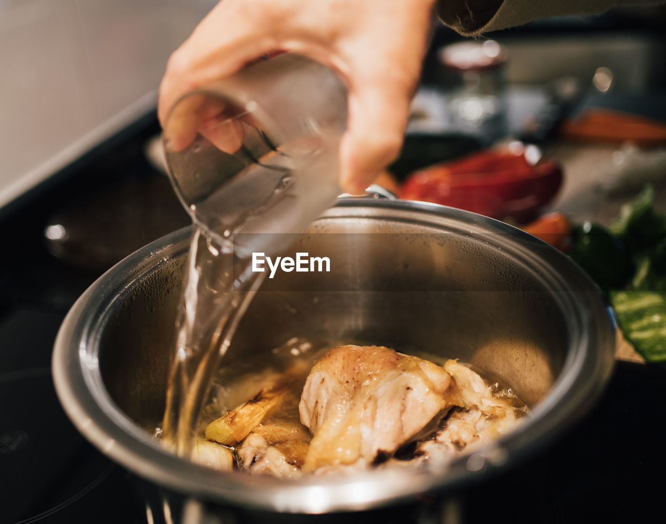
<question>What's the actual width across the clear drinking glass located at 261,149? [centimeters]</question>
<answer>7.7</answer>
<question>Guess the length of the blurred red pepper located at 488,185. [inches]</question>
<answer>4.1</answer>
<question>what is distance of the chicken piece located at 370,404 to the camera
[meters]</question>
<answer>0.366</answer>
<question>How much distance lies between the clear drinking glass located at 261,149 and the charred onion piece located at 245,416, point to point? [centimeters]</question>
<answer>11.3</answer>
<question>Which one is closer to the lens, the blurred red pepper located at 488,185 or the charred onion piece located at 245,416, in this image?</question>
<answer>charred onion piece</answer>
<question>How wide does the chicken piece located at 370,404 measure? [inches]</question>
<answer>2.4</answer>
